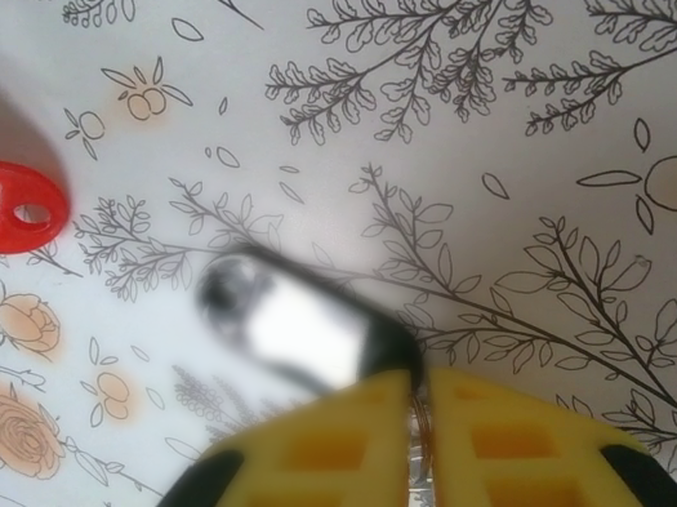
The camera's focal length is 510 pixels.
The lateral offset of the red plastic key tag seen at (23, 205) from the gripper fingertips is 8.6 cm to the left.
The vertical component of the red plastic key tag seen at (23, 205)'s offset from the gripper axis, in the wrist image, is 2.5 cm up.
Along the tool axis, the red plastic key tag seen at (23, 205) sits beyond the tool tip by 2.8 cm.
